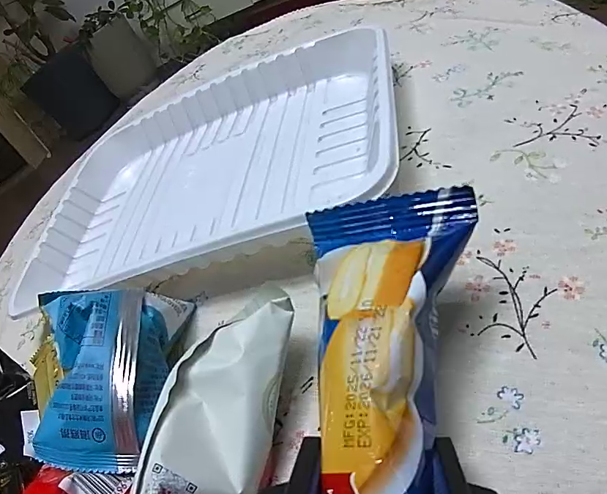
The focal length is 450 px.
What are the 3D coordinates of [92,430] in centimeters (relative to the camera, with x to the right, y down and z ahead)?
(-8.6, 6.6, 15.3)

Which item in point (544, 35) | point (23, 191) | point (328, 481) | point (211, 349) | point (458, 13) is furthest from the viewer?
point (23, 191)

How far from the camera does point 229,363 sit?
0.152m

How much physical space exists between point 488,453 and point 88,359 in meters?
0.150

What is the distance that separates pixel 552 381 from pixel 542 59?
8.55 inches

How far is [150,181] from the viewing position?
13.38 inches

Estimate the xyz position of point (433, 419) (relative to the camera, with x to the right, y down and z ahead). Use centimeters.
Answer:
(3.2, 4.2, 10.1)

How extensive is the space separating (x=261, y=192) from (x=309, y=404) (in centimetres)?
13.3

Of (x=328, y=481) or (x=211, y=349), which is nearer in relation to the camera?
(x=328, y=481)

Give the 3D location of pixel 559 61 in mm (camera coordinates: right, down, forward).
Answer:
(152, -126, 236)

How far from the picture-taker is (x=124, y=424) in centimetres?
15.5

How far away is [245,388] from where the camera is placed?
0.479 feet

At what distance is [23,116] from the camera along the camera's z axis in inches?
97.56

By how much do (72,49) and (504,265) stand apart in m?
2.493

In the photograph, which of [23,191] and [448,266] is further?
[23,191]

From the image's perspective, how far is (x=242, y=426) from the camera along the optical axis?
0.140 metres

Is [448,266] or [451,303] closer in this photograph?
[448,266]

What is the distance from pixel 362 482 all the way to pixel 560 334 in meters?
0.090

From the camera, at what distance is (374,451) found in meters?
0.091

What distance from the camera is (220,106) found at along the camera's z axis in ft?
1.139

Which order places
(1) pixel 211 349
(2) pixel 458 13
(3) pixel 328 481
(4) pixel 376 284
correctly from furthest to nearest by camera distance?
(2) pixel 458 13, (1) pixel 211 349, (4) pixel 376 284, (3) pixel 328 481

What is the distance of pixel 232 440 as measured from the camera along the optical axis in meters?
0.138
